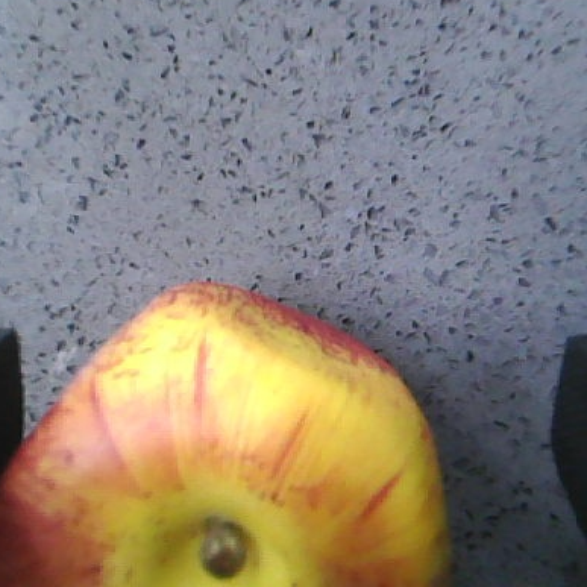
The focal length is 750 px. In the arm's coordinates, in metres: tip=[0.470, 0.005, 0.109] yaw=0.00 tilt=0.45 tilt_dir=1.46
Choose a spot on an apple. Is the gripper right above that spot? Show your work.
Apple: pixel (234, 443)
Spot straight below the gripper: (297, 384)
Gap right in the picture ~ -0.010 m
Gap up in the picture ~ -0.003 m
Picture right, in the arm's axes = (cos(yaw), sin(yaw)) = (cos(0.00), sin(0.00)) = (1.000, 0.000)
Picture up, in the arm's axes = (-sin(yaw), cos(yaw)) = (0.000, 1.000)
Move = gap right * picture right + gap up * picture up = -0.010 * (1.000, 0.000) + (-0.003) * (0.000, 1.000) = (-0.010, -0.003) m
New position = tip + move = (0.470, 0.005) + (-0.010, -0.003) = (0.460, 0.002) m
Distance to move = sqrt((-0.010)**2 + (-0.003)**2) = 0.010 m
Lined up (within 0.02 m)? 0.010 < 0.02, so yes
